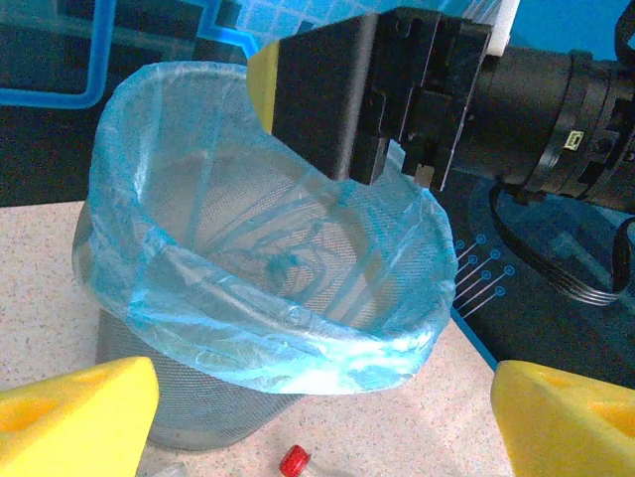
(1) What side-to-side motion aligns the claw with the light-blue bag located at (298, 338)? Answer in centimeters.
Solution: 1.2 cm left.
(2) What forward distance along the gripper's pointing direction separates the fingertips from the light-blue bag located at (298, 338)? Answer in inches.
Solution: 2.8 in.
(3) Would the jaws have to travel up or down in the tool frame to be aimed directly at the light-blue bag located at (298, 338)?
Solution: Down.
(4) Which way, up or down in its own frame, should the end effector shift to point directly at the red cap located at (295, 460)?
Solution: Down.
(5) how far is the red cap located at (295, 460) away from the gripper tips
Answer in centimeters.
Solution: 34.4 cm.
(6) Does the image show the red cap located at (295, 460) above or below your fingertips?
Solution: Below.
